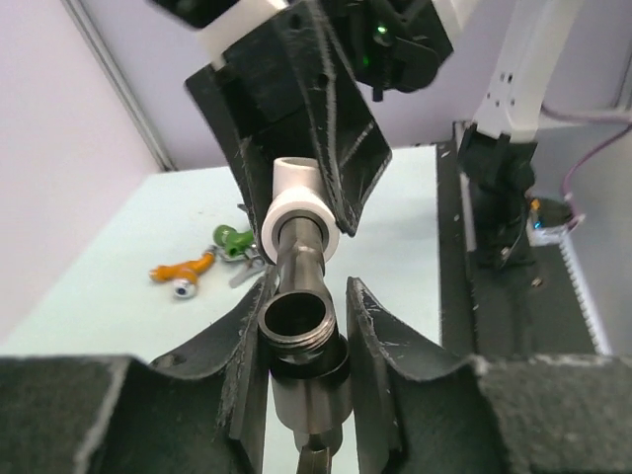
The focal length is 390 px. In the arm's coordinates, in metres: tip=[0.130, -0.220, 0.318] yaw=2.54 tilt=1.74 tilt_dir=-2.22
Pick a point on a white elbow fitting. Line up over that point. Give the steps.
White elbow fitting: pixel (297, 182)
Going straight down, the gripper lands at: (314, 285)
Error right in the image ≈ -0.009 m
Error up in the image ≈ 0.071 m
Image right, in the arm's axes = (cos(yaw), sin(yaw)) = (cos(2.54), sin(2.54)) = (-0.824, 0.566)
Image up, in the arm's axes = (-sin(yaw), cos(yaw)) = (-0.566, -0.824)
Move = error right × image right + error up × image up = -0.009 × (-0.824, 0.566) + 0.071 × (-0.566, -0.824) = (-0.033, -0.064) m
New position = tip + move = (0.130, -0.220) + (-0.033, -0.064) = (0.097, -0.284) m
Distance to move = √((-0.033)² + (-0.064)²) = 0.072 m
Lined up to begin with (within 0.02 m)? 0.072 ≥ 0.02, so no
